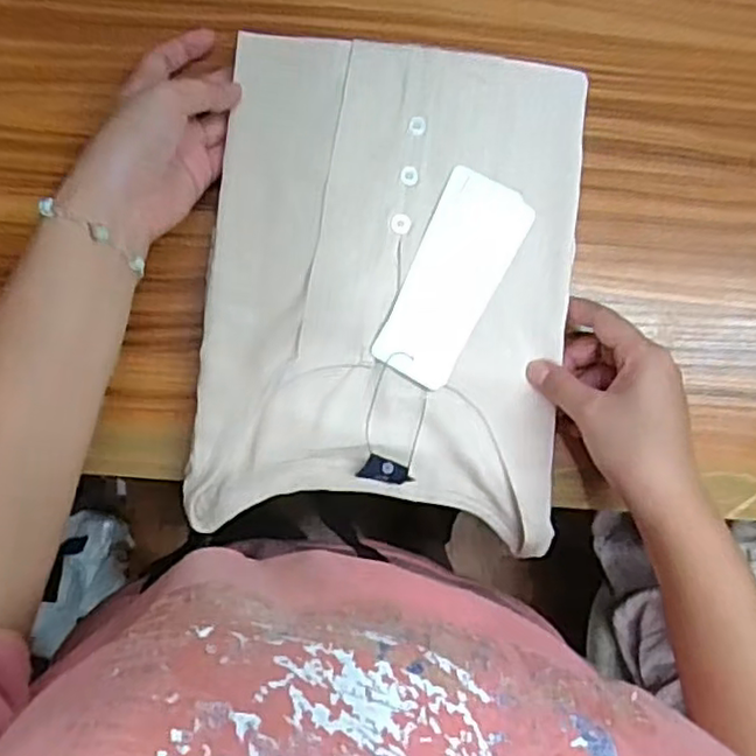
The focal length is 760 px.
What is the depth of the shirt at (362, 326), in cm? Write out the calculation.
Endpoints: (247, 32), (208, 534)
True span ≈ 28.9 cm
Span in pixels = sqrt((247 - 208)^2 + (534 - 32)^2) = 504 px
Distance from the camera = focal length * true span / span in pixels = 760 * 28.9 / 504 = 43.6 cm
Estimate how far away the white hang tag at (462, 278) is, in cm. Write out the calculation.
Endpoints: (498, 182), (402, 376)
True span ≈ 12.3 cm
Span in pixels = sqrt((498 - 402)^2 + (376 - 182)^2) = 216 px
Distance from the camera = focal length * true span / span in pixels = 760 * 12.3 / 216 = 43.3 cm
